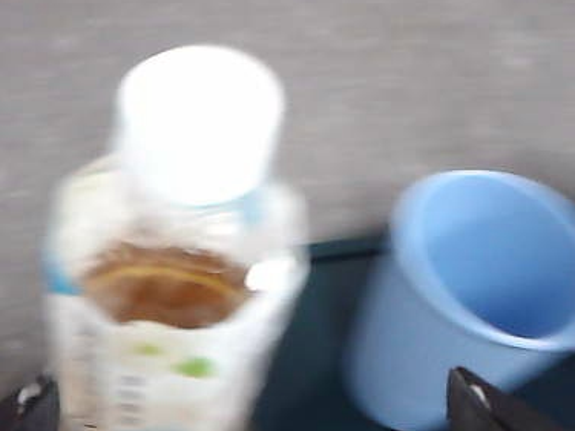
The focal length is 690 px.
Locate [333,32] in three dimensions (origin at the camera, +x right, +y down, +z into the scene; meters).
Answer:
(0.035, -0.139, 0.534)

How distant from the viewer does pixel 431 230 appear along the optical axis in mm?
303

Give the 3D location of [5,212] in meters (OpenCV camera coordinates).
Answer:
(-0.153, -0.002, 0.372)

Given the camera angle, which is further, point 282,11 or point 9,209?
point 282,11

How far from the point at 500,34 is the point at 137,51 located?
0.969ft

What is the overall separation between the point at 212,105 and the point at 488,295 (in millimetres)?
223

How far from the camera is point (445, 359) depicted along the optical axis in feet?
0.880

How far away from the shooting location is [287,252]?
0.175m

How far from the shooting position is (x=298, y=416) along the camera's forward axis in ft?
1.075

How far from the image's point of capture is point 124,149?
0.467 feet

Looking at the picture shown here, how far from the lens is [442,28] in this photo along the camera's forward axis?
56.6 cm

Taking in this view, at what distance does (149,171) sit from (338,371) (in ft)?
0.759

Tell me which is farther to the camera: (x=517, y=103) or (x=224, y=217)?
(x=517, y=103)

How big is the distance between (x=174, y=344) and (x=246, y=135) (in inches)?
2.09

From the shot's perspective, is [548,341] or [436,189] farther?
[436,189]

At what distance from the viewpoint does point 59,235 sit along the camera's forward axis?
163mm

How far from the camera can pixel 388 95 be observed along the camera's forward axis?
0.501 metres

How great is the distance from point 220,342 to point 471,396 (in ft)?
0.238

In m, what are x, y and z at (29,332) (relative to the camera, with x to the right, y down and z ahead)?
(-0.124, 0.056, 0.331)

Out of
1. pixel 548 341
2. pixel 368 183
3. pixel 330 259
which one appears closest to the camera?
pixel 548 341

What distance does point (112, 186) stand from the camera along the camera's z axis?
0.157 metres

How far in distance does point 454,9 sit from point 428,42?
0.058 meters

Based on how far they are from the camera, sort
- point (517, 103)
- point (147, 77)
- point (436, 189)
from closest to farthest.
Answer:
point (147, 77), point (436, 189), point (517, 103)
